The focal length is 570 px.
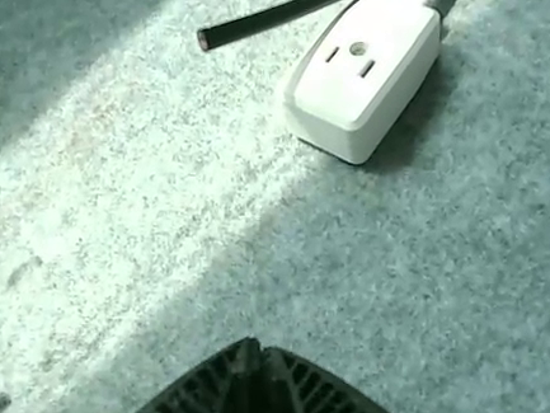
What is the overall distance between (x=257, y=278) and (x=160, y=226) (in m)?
0.04

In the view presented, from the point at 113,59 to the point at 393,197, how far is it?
0.12 meters

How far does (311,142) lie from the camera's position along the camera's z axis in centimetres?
17.9

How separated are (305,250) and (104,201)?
7.1cm

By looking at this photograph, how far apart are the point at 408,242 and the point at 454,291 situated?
19 millimetres

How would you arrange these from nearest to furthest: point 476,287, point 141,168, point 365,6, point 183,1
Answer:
1. point 476,287
2. point 365,6
3. point 141,168
4. point 183,1

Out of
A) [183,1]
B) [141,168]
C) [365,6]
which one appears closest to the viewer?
[365,6]

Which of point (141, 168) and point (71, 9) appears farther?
point (71, 9)

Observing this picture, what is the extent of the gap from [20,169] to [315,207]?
0.11 m

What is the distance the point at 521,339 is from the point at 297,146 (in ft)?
0.29

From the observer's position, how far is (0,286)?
7.50 inches

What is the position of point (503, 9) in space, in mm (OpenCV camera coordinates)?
(74, -64, 186)

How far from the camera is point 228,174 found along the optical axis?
7.32 inches

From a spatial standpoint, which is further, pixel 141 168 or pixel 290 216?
pixel 141 168

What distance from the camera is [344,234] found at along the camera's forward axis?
16.8 cm

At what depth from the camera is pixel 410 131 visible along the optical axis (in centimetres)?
17.6

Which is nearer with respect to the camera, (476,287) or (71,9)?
(476,287)

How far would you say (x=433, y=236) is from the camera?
16.1cm

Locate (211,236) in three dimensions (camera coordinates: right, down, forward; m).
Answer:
(-0.020, 0.010, 0.179)

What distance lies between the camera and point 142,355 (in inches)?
6.63

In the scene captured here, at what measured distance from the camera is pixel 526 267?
0.15m

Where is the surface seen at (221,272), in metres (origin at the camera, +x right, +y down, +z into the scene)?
(-0.016, 0.020, 0.173)

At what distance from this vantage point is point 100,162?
20.1 centimetres
